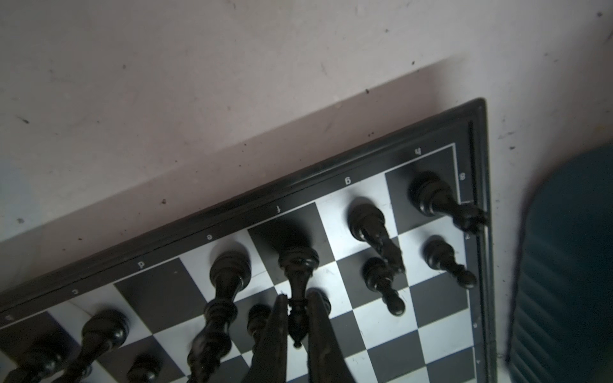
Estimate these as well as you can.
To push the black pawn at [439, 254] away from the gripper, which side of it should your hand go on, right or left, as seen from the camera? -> left
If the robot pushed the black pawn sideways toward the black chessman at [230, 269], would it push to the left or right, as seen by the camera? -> left
